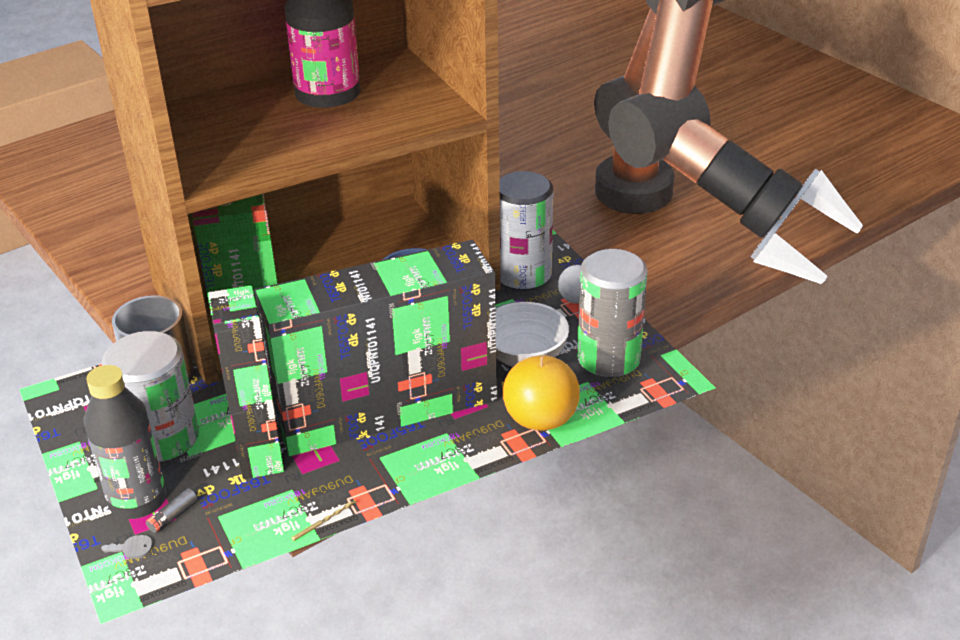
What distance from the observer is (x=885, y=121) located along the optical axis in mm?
1714

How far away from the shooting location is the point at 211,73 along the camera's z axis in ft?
4.38

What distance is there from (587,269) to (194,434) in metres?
0.42

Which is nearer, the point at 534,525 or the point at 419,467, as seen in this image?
the point at 419,467

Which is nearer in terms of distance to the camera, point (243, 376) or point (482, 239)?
point (243, 376)

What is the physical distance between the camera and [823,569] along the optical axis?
2182 millimetres

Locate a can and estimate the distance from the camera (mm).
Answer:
(158, 388), 1157 mm

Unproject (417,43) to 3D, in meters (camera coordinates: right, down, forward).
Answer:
(-0.069, -0.307, 1.391)

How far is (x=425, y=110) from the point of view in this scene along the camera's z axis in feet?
4.27

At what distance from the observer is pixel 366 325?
115.6 cm

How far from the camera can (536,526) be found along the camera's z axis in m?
2.27

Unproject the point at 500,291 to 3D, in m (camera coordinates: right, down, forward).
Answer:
(0.023, -0.032, 1.422)

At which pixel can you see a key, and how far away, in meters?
(132,547), 1.123 meters

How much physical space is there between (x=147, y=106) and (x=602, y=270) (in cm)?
45.9

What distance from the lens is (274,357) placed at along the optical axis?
3.738 feet

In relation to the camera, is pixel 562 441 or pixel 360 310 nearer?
pixel 360 310

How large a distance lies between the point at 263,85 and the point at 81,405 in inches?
15.34

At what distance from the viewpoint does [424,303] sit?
116.6 cm

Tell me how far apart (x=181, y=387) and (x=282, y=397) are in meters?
0.10
